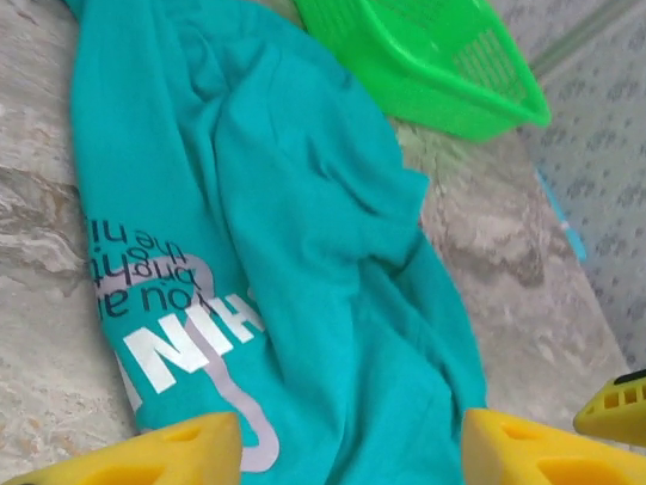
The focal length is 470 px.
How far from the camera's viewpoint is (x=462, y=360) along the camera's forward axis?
0.331 m

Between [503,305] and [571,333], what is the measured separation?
0.147 meters

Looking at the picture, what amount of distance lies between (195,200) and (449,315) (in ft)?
0.674

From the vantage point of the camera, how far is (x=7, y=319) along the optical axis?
0.222m

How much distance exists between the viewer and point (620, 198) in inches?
29.66

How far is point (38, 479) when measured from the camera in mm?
66

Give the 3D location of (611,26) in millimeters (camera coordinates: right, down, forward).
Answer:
(499, -373, 795)

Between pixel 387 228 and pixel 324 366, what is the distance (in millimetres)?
149

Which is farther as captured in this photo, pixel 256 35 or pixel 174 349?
pixel 256 35

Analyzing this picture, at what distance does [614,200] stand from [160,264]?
2.520 feet

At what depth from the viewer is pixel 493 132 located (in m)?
0.632

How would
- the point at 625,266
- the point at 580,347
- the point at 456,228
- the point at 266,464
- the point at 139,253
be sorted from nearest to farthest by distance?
the point at 266,464, the point at 139,253, the point at 456,228, the point at 580,347, the point at 625,266

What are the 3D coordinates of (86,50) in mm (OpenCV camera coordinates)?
(-147, -119, 299)

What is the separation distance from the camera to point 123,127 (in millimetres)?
289

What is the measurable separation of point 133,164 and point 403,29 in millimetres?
527

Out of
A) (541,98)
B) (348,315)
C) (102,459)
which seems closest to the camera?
(102,459)

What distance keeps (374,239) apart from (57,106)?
0.227 m

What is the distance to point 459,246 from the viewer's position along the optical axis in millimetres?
510

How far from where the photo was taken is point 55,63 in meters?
0.306

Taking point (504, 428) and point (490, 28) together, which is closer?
point (504, 428)

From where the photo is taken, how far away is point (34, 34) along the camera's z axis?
308 mm

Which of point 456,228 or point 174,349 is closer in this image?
point 174,349

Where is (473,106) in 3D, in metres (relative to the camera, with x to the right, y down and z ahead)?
(0.173, -0.155, 0.534)
